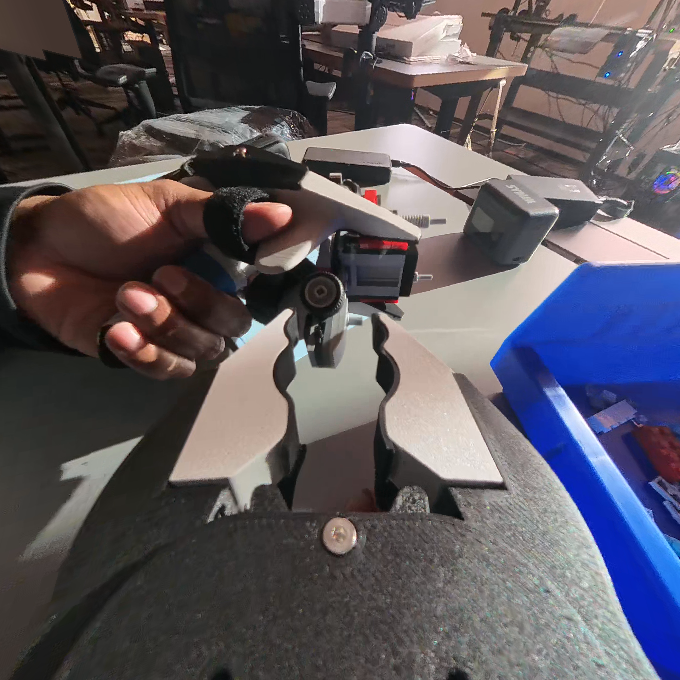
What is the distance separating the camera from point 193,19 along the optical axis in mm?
950

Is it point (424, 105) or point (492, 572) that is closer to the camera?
point (492, 572)

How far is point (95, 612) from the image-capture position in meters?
0.044

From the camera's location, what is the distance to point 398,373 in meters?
0.094

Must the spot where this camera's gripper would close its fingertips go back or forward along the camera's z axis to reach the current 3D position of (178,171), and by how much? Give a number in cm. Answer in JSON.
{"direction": "forward", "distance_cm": 2.7}

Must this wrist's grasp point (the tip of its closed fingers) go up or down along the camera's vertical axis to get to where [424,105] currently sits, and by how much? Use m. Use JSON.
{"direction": "up", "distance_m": 2.836}

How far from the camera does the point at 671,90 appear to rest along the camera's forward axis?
1.763 meters

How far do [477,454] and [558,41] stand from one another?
115.23 inches

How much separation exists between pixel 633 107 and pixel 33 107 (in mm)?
3156

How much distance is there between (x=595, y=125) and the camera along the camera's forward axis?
7.188ft

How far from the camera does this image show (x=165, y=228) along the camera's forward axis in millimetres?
143

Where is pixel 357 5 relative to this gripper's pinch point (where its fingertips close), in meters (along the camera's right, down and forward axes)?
(0.055, -1.030, 0.739)

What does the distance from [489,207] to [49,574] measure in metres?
0.411

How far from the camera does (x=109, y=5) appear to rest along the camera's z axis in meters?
2.593

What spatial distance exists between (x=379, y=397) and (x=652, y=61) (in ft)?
9.298

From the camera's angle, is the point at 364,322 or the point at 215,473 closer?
the point at 215,473

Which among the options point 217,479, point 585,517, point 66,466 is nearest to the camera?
point 217,479

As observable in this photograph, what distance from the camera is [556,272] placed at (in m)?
0.305

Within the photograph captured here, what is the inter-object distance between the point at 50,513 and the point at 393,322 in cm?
19.8

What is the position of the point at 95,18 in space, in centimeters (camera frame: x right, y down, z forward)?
(-231.2, -303.7, 269.3)

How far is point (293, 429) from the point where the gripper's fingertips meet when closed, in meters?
0.086

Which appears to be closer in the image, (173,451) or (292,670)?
(292,670)

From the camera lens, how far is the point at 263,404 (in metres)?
0.081

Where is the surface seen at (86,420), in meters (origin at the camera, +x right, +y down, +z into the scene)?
(-0.157, 0.050, 0.176)

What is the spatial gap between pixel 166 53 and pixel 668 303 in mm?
4788

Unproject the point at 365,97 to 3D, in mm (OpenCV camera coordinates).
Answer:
(91, -871, 1025)

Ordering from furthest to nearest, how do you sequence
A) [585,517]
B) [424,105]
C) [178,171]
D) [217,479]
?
[424,105] > [178,171] > [585,517] > [217,479]
